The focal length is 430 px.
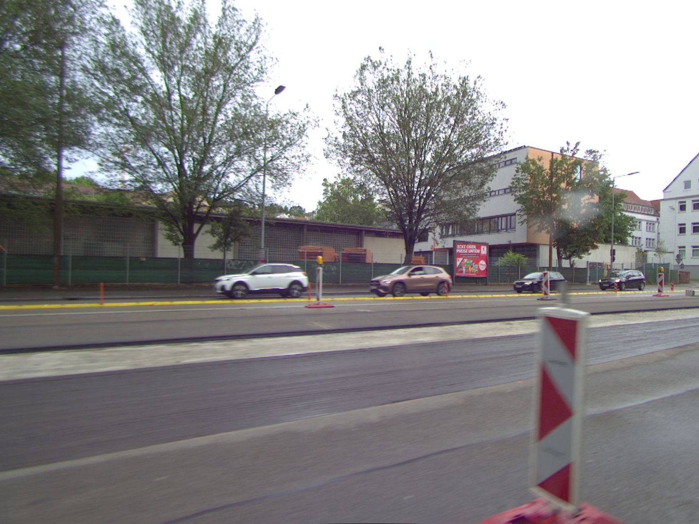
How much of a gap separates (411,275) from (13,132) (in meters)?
16.7

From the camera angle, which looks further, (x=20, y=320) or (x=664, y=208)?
(x=664, y=208)

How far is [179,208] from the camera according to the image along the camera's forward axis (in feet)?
85.5

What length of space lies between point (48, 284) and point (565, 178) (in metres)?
42.8

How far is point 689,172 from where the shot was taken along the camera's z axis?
6988 cm

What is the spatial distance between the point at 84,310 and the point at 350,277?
19.2 m

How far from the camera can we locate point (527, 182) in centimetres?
4050

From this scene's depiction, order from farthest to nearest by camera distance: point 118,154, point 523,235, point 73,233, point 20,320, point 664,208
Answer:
1. point 664,208
2. point 523,235
3. point 73,233
4. point 118,154
5. point 20,320

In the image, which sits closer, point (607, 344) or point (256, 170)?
point (607, 344)

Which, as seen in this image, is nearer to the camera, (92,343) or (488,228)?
(92,343)

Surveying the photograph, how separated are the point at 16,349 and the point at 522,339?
8.96m

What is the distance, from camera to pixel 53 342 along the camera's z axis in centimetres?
742

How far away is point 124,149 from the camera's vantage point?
759 inches

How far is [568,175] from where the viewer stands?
4337cm

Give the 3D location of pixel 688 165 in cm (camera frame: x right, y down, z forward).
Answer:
(5781, -1584, 7009)

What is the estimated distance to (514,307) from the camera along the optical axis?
13.9 metres

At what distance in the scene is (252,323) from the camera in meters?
9.64

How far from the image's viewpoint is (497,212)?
160ft

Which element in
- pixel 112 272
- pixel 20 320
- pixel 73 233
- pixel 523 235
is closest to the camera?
pixel 20 320

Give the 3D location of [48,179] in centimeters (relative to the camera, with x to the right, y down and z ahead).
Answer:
(-1526, -404, 2290)

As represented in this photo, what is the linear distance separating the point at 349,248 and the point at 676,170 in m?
68.4

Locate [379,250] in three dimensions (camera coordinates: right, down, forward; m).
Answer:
(3.07, -1.07, 43.41)

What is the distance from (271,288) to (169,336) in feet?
40.9
